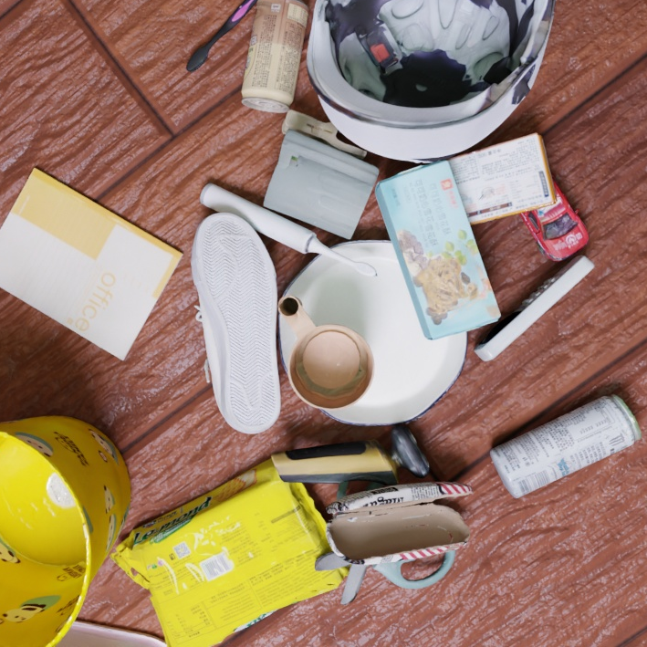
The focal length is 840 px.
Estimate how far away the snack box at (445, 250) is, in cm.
86.7
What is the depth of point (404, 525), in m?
0.83
